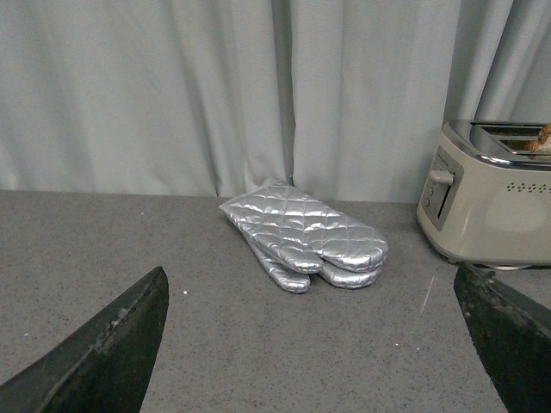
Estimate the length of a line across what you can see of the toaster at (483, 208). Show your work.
Physical size ≈ 22.6 cm
Opposite edges: (483, 122), (483, 264)
Size in the image = 264 - 122 = 142 px
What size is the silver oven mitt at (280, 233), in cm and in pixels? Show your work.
Physical size ≈ 27.8 cm
Opposite edges: (223, 203), (373, 282)
Size in the image = sqrt((373 - 223)^2 + (282 - 203)^2) = 170 px
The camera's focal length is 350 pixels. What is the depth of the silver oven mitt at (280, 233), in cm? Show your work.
Distance from the camera = focal length * physical size / size in the image = 350 * 27.8 / 170 = 57.2 cm
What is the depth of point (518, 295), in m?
0.080
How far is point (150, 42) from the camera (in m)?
0.532
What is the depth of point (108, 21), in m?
0.520
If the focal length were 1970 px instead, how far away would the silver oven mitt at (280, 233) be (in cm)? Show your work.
Distance from the camera = focal length * physical size / size in the image = 1970 * 27.8 / 170 = 322.2 cm
